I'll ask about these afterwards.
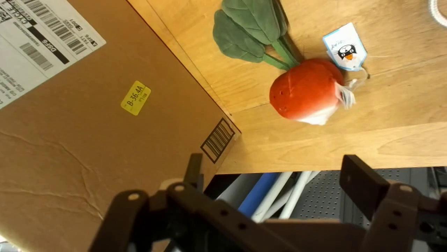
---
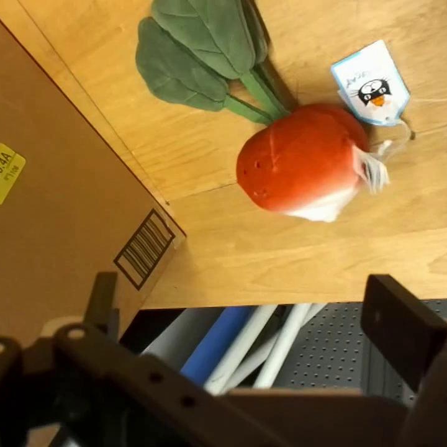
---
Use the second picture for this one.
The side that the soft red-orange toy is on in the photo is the right.
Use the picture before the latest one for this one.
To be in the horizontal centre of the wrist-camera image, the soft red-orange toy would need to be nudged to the left.
